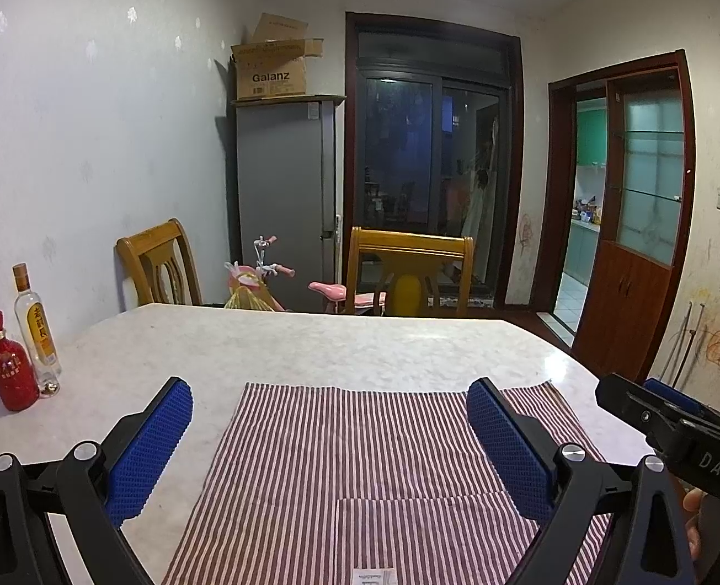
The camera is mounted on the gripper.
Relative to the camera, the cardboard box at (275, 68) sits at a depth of 1.64 m.
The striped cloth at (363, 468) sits 0.43 m from the camera.
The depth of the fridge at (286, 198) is 1.90 m.
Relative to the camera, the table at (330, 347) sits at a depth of 0.76 m.
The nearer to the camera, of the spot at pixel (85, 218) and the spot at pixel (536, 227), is the spot at pixel (85, 218).
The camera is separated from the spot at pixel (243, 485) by 0.38 m.
